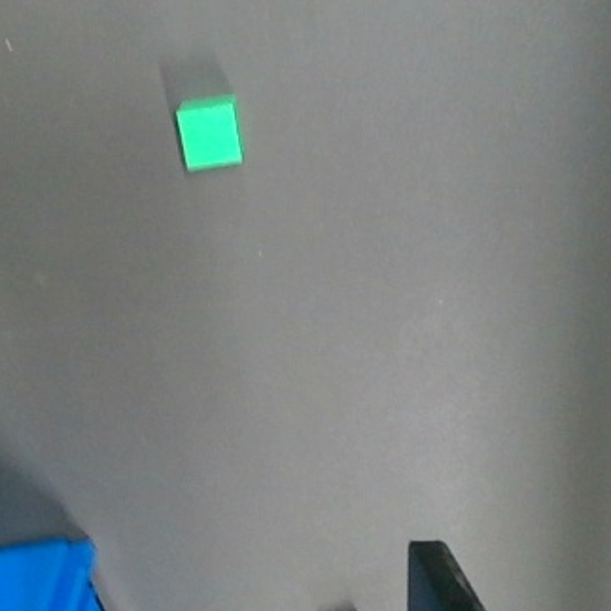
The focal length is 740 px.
Prompt: If the image were cropped to keep only x >= width / 2, would the green cube at pixel (209, 127) be cut out?
Options: yes | no
Response: yes

Prompt: If this photo were printed on thin paper and viewed from the printed side, on which side would the green cube at pixel (209, 127) be: right or left?
Options: left | right
Response: left

